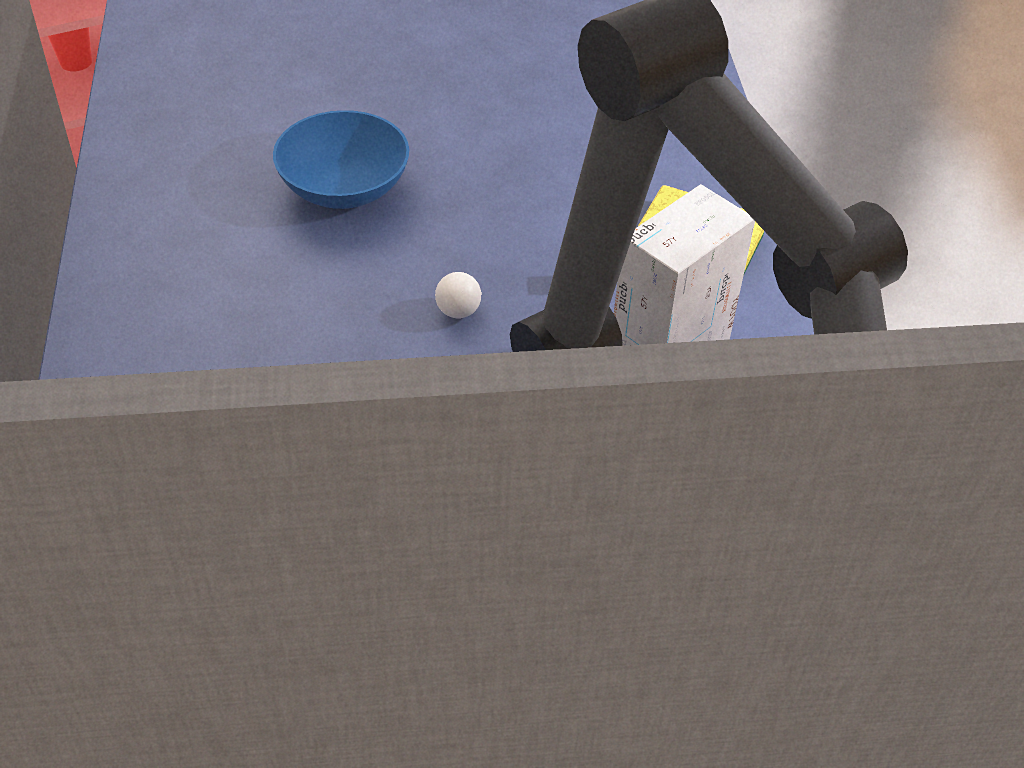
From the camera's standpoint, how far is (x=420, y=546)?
1.847 ft

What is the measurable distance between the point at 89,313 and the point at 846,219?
0.71m

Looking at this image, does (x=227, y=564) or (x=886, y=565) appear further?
(x=886, y=565)

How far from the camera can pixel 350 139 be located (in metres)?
1.37

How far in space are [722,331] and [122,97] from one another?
722 mm

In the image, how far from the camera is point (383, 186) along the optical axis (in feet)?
4.22

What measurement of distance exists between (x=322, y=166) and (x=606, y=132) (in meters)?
0.60

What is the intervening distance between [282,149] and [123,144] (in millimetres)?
186

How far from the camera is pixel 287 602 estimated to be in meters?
0.58

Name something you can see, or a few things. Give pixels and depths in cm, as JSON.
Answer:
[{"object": "ball", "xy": [458, 295], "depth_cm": 119.8}]

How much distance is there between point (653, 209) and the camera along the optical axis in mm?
1301

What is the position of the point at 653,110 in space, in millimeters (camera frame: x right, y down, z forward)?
(85, -165, 793)

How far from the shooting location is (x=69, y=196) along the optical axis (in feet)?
5.76

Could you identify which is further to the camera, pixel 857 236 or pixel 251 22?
pixel 251 22

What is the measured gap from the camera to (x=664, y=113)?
793 mm

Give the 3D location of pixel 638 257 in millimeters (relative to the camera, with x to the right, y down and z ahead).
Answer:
(102, -102, 1064)

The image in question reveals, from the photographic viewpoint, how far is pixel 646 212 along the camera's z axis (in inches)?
51.19

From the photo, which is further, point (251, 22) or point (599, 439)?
point (251, 22)
